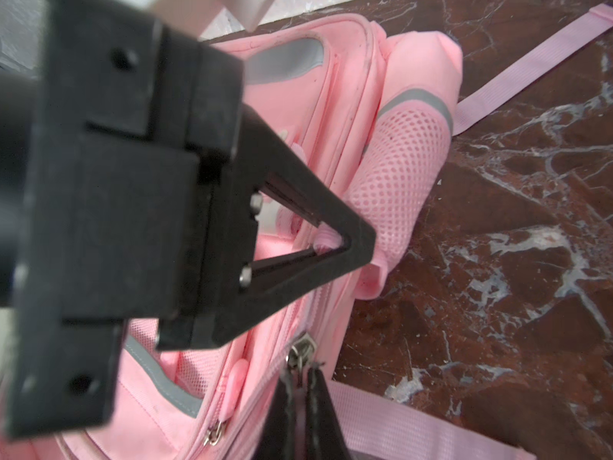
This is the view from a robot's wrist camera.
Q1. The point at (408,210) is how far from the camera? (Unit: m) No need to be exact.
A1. Somewhere near 0.12 m.

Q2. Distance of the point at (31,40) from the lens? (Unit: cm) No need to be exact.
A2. About 51 cm.

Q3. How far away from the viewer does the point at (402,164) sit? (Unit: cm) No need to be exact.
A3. I'd estimate 12 cm.

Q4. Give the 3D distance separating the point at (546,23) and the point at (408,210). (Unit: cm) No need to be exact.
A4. ~31 cm

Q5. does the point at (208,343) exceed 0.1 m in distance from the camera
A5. No.

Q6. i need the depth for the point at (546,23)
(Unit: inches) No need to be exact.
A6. Estimated at 11 in.

